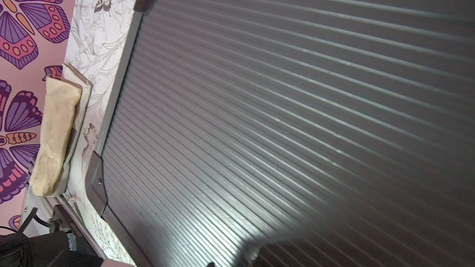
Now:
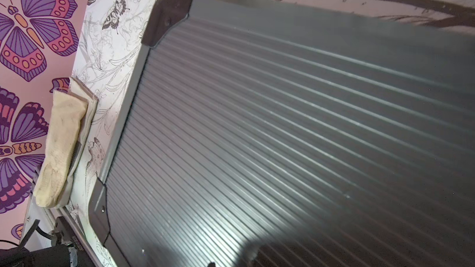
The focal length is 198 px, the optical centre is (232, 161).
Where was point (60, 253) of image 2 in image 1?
[58, 239]
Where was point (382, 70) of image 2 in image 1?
[373, 7]
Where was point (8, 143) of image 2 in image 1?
[2, 133]
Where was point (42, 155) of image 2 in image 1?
[37, 145]
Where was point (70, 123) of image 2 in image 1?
[64, 109]
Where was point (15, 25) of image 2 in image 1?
[4, 10]
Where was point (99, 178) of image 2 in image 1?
[95, 151]
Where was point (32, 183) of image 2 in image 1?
[28, 173]
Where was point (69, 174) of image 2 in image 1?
[65, 162]
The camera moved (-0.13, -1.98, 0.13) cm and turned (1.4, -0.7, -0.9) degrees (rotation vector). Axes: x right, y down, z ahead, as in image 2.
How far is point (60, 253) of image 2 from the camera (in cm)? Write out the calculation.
Same point in image 1: (58, 239)
Lens distortion: small, but non-square pixels can throw off triangulation
Estimated depth ~ 36.9 cm
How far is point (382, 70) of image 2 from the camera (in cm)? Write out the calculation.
Same point in image 1: (373, 7)
Lens distortion: small, but non-square pixels can throw off triangulation
Estimated depth ~ 7.4 cm
